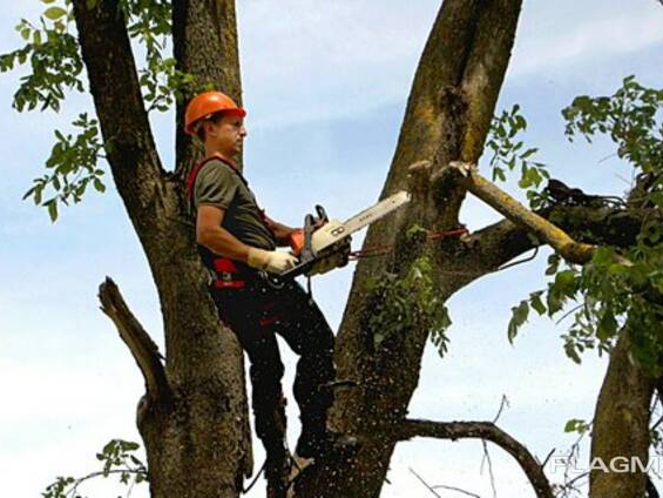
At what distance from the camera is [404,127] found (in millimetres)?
11766

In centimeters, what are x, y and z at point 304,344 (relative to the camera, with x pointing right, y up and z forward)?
(-11, -40, 1012)

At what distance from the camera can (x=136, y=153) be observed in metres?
10.9

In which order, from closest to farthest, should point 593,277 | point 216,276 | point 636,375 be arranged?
point 593,277, point 216,276, point 636,375

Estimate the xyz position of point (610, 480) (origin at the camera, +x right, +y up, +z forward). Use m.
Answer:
(1.44, -1.19, 12.42)

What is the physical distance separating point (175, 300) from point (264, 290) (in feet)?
3.53

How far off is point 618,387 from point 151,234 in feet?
10.3

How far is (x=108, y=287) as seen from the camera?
10563 mm

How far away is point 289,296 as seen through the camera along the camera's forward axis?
9.89 metres

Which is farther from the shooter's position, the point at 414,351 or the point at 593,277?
the point at 414,351

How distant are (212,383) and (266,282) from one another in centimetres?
104

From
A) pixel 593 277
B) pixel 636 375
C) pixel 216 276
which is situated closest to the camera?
pixel 593 277

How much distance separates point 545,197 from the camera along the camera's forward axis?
38.2 ft

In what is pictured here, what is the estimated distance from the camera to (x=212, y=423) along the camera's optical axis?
10.6 metres

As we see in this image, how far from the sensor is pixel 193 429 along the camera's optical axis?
10618 mm

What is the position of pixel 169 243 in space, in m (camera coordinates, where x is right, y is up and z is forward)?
(-0.73, 0.02, 10.84)

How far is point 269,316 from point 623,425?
322 centimetres

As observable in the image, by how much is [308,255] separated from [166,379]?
1.35 metres

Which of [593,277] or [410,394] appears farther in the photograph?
[410,394]

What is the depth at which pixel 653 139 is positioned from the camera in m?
13.7

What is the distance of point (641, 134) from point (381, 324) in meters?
3.55

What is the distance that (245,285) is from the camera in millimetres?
9831

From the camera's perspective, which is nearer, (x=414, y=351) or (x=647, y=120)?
(x=414, y=351)
